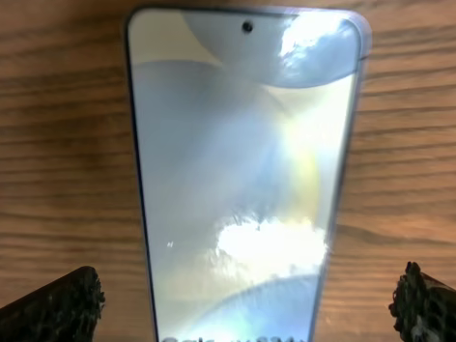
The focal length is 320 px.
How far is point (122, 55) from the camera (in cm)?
10.3
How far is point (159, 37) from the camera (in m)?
0.094
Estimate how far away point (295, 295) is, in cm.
13.9
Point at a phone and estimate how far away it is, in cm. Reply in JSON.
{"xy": [245, 75], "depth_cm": 10.0}
